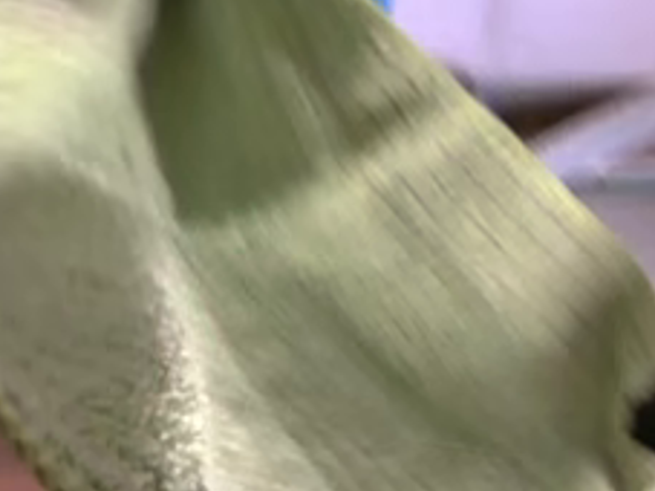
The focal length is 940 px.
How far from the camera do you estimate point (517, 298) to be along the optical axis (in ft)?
0.850

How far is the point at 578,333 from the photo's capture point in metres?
0.270

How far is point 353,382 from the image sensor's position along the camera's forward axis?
0.771 feet

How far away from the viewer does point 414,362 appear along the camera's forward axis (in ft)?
0.803

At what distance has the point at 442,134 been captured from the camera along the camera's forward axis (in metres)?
0.250

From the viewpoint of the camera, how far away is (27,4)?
18.7 cm

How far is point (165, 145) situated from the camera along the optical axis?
240 millimetres

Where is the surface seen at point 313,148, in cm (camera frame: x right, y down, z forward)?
(-0.5, -2.4, 23.9)

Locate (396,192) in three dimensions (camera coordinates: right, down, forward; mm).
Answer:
(16, -13, 243)

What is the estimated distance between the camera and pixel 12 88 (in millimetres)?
171

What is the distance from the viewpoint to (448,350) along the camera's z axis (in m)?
0.250
